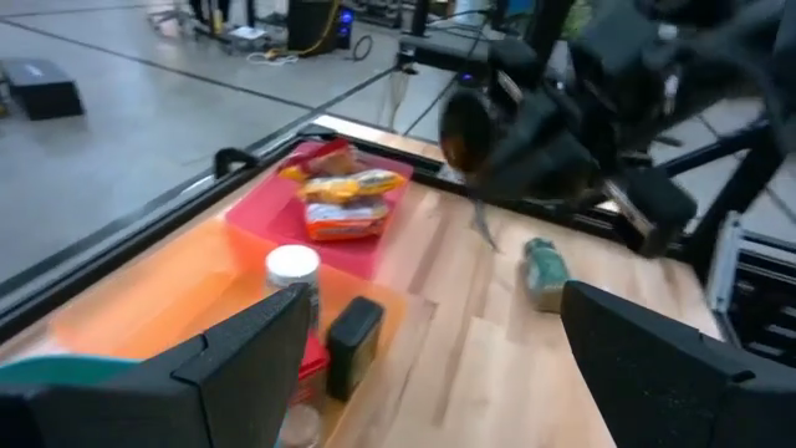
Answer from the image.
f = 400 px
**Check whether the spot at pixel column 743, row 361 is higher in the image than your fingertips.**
No.

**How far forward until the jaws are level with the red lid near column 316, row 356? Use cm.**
16.4 cm.

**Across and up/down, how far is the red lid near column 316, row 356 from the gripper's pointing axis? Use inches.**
Left by 3.0 in; down by 5.8 in.

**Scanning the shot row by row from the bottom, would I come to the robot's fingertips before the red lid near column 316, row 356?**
No.

